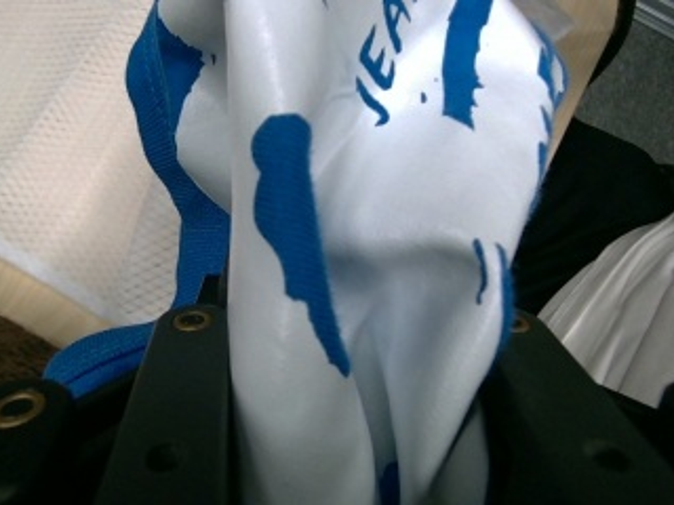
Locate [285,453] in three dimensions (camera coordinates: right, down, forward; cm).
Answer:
(-0.8, 2.9, 6.5)

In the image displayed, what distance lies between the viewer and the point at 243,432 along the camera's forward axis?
2.59 inches

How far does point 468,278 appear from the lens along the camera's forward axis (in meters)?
0.069

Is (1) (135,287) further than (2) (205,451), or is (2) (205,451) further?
(1) (135,287)

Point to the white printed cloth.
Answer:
(357, 243)

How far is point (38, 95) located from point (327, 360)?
34.6 cm

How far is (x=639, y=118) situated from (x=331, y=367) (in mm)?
1307

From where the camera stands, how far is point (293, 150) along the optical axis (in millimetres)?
65

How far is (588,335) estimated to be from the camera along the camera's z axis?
0.349 m

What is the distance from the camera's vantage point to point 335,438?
0.067 meters

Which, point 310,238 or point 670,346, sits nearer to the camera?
point 310,238

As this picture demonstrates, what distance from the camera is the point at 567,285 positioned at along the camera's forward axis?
15.47 inches

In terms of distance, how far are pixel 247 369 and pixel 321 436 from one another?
0.014 meters

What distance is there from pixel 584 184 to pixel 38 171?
0.441 metres

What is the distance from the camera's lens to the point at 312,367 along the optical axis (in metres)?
0.066

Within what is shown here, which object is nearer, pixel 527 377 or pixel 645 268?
pixel 527 377

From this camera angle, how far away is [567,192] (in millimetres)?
420

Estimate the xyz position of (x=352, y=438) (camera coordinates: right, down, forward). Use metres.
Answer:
(0.002, 0.028, 0.069)
